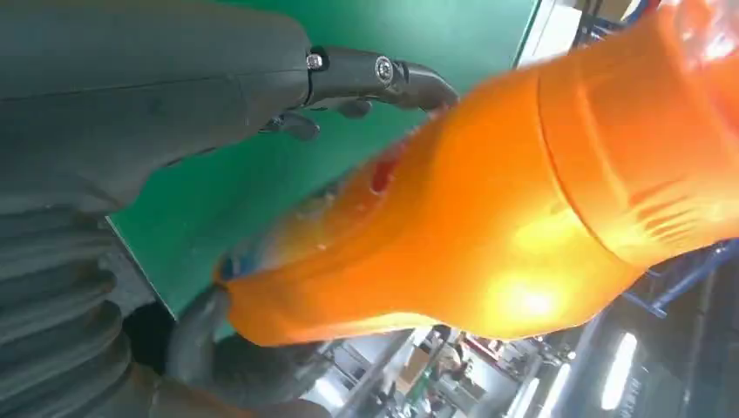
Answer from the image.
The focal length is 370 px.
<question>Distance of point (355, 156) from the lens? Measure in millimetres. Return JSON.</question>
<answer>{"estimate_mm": 447}</answer>
